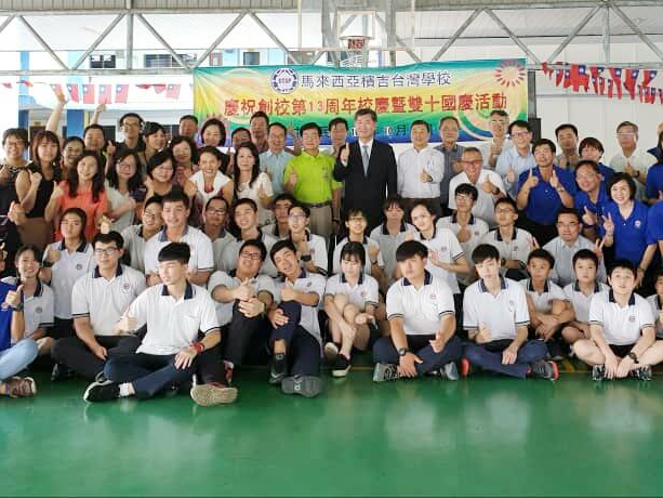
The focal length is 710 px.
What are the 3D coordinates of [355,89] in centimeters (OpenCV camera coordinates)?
(26, -172, 762)

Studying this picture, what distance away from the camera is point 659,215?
4463 millimetres

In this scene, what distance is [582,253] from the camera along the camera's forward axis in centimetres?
437

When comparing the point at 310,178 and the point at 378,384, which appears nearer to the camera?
the point at 378,384

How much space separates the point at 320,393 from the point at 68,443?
1.28 m

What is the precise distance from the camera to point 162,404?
12.2ft

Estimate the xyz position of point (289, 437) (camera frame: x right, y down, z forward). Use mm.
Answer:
(-184, 836, 3164)

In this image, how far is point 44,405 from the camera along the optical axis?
149 inches

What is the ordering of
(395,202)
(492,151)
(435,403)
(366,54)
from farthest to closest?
(366,54), (492,151), (395,202), (435,403)

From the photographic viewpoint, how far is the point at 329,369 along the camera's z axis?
4.41m

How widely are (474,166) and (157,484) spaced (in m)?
3.43

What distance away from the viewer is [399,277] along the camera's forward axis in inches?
182

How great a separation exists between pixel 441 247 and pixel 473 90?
10.6 feet

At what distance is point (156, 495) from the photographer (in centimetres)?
262

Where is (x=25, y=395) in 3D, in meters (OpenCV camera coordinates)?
(-1.63, 0.78, 3.93)

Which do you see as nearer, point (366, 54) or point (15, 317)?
point (15, 317)

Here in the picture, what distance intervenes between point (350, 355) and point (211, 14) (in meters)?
7.55

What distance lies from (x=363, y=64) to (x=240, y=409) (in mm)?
6016

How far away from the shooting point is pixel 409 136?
7489mm

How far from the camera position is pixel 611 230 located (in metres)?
4.65

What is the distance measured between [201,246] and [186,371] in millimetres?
893

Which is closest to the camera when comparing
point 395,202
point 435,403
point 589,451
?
point 589,451

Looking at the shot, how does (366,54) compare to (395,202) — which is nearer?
(395,202)
